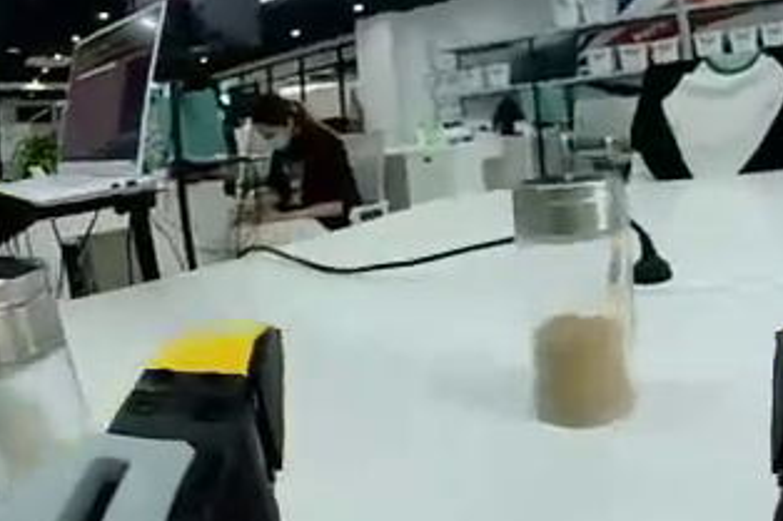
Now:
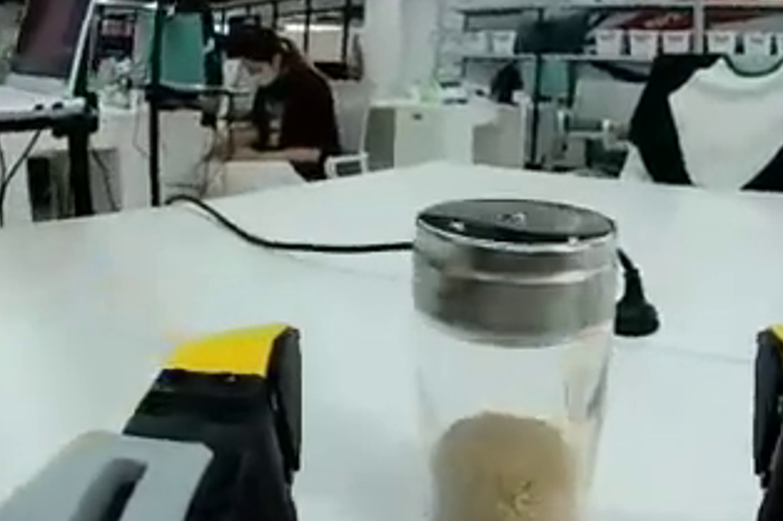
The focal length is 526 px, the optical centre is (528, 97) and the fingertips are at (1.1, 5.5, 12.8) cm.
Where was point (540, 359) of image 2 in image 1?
[590, 250]
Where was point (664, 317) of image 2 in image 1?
[676, 269]
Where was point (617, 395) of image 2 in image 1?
[643, 318]
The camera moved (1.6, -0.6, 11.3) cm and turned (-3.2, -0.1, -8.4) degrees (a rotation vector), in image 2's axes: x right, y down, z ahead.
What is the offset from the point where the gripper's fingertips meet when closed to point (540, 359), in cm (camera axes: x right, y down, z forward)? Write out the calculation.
In image 1: (590, 250)
Lens distortion: too large to triangulate
Depth by eye ≈ 11.2 cm
Right of the camera ≈ 0.3 cm
Down from the camera ≈ 6.1 cm
Offset = (right, down, depth) − fingertips = (0.3, 6.1, 11.2) − (1.1, 5.5, 12.8) = (-0.8, 0.6, -1.6) cm
Between the fingers? yes
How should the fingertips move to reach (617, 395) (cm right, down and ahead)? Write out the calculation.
In image 1: (643, 318)
Lens distortion: too large to triangulate
Depth by eye ≈ 24.1 cm
Right of the camera ≈ 4.6 cm
Down from the camera ≈ 15.6 cm
Offset = (right, down, depth) − fingertips = (4.6, 15.6, 24.1) − (1.1, 5.5, 12.8) = (3.5, 10.1, 11.3) cm
Between the fingers? no
